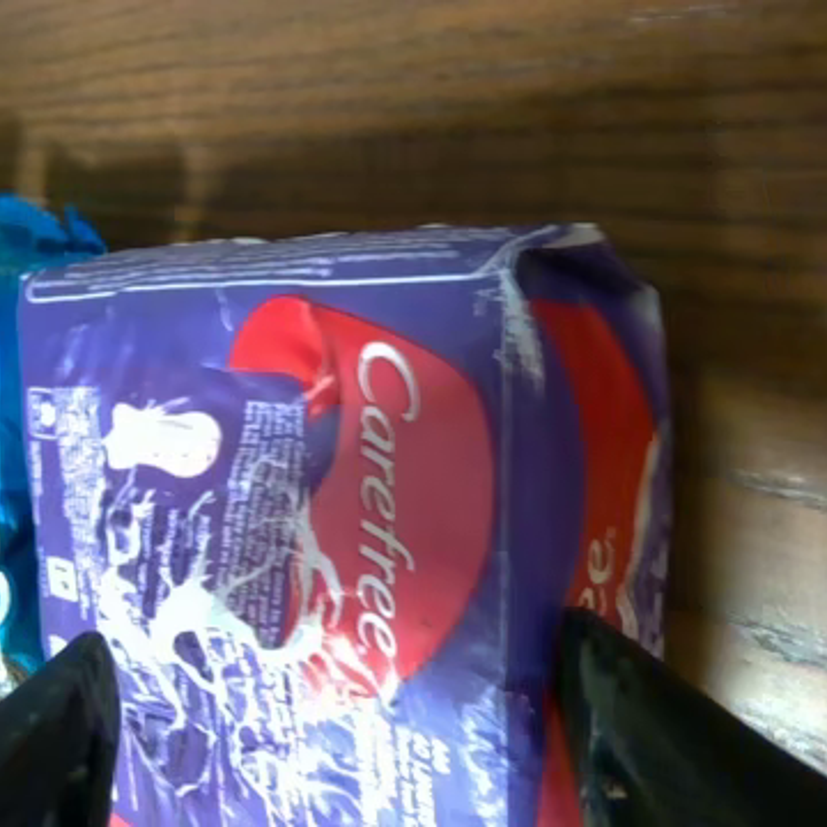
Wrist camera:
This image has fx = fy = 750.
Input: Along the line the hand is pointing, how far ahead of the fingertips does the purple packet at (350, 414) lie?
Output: 1.5cm ahead.
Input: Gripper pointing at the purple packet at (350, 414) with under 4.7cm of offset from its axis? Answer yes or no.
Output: yes
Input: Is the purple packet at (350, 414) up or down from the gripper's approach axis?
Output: It's up in the gripper's frame.
